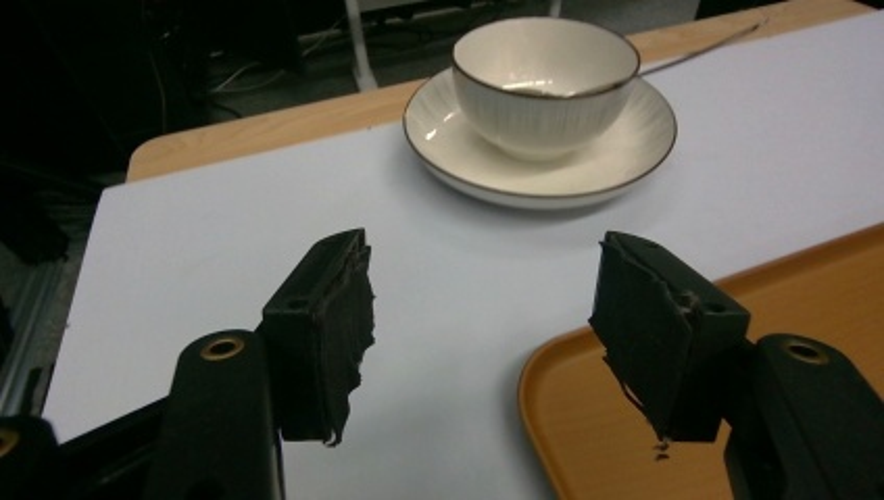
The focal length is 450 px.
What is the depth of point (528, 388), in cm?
20.1
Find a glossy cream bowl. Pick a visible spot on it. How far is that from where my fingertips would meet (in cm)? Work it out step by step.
Where the fingertips would meet: pixel (480, 280), depth ≈ 11.4 cm
Glossy cream bowl: pixel (545, 67), depth ≈ 32.5 cm
Forward = object depth − fingertip depth = 32.5 − 11.4 = 21.1 cm
Right of the fingertips ≈ 6.5 cm
Down from the fingertips ≈ -13.9 cm
Distance = √(forward² + right² + down²) = √(21.1² + 6.5² + (-13.9)²) = 26.1 cm
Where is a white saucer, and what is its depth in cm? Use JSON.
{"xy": [584, 178], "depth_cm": 29.6}
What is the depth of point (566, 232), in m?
0.28
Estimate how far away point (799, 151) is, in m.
0.32
